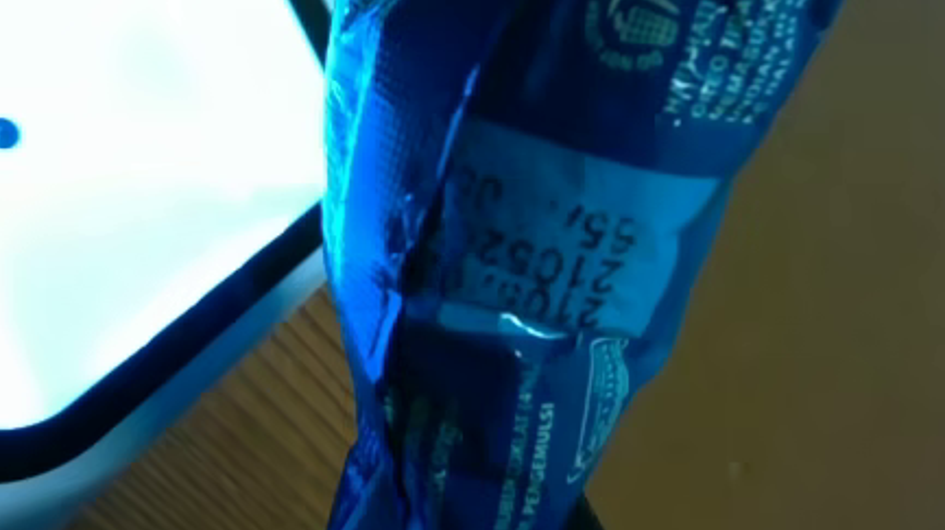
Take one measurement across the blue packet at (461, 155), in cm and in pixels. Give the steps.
Real size ≈ 4.2 cm
Edges: (327, 93), (700, 266)
Size in pixels = √((700 − 327)² + (266 − 93)²) = 411 px
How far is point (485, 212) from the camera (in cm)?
6.3
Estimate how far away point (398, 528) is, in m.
0.07
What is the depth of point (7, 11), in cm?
8.5
